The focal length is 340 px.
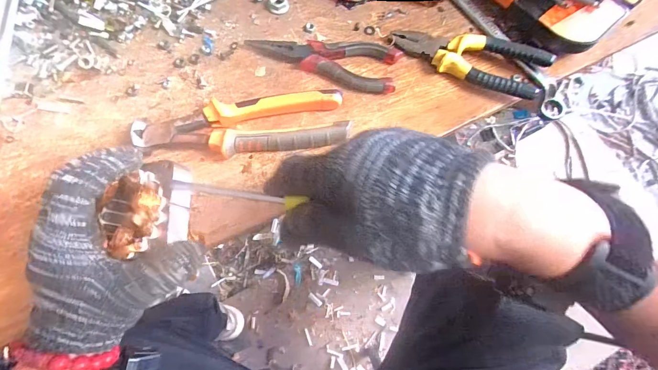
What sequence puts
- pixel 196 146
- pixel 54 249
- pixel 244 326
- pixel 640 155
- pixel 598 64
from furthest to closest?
pixel 598 64 > pixel 640 155 > pixel 244 326 > pixel 196 146 > pixel 54 249

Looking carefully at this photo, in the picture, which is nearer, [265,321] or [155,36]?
[155,36]

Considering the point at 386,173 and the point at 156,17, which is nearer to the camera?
the point at 386,173

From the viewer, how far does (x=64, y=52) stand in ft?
1.174

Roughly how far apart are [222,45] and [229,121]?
0.319 ft

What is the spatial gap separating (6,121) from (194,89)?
0.181m

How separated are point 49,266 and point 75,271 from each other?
0.015 m

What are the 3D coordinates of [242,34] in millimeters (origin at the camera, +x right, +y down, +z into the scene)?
(-93, -162, 370)

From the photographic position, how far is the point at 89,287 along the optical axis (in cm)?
23.2

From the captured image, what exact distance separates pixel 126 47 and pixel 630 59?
153.4cm

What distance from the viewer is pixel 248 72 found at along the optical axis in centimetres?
35.7

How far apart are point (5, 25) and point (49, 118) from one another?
10.7cm

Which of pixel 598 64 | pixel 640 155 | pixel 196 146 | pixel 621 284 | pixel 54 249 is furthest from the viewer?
pixel 598 64

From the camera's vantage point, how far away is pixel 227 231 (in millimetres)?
316

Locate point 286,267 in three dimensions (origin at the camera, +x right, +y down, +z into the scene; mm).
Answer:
(-122, 237, 985)

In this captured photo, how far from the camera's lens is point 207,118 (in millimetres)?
322

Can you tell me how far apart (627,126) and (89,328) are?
145.9 centimetres

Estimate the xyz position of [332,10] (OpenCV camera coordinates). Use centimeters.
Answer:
(0.4, -19.2, 37.9)

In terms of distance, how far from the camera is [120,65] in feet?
1.172

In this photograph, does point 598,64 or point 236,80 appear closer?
point 236,80

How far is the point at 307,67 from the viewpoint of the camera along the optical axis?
0.346 metres

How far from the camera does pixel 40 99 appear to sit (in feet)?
1.127

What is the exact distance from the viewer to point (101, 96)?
1.138 feet
